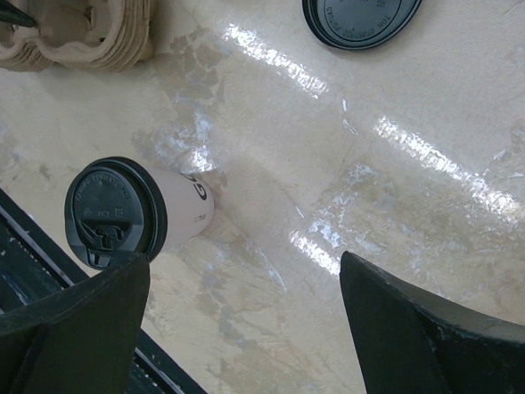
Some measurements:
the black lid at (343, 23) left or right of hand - Right.
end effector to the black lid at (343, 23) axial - 22.0 centimetres.
